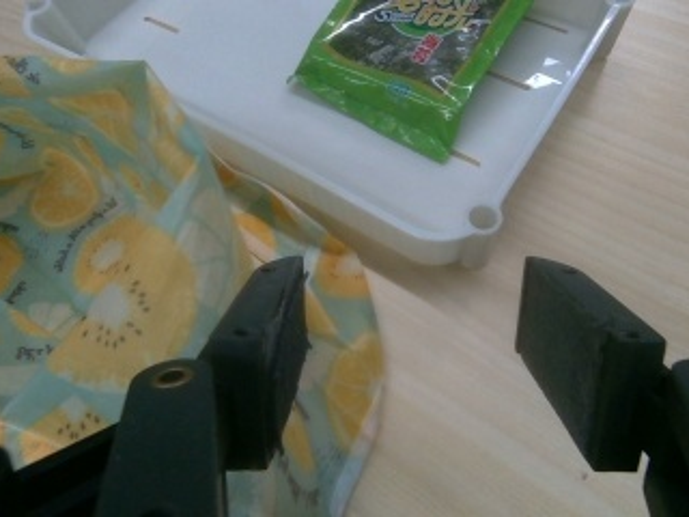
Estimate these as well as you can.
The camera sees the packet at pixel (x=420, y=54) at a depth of 265 millimetres.
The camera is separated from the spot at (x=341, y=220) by 255 millimetres.
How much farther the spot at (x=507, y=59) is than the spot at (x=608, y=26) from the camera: 48 millimetres.
